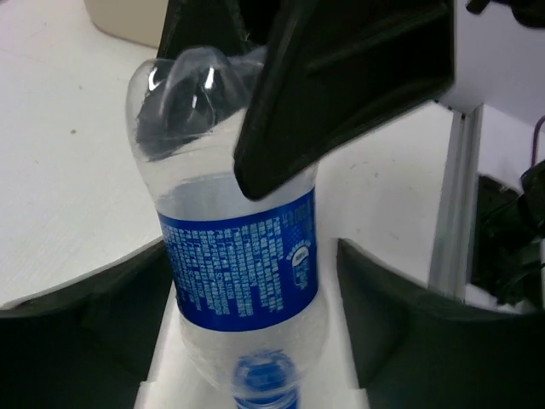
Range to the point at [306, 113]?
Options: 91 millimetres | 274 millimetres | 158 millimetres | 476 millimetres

91 millimetres

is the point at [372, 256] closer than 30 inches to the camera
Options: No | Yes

Yes

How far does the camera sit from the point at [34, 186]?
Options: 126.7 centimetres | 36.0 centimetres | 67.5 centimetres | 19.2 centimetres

36.0 centimetres

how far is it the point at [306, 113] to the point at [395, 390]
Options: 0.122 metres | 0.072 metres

0.072 metres

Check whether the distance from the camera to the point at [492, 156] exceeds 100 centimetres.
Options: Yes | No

No

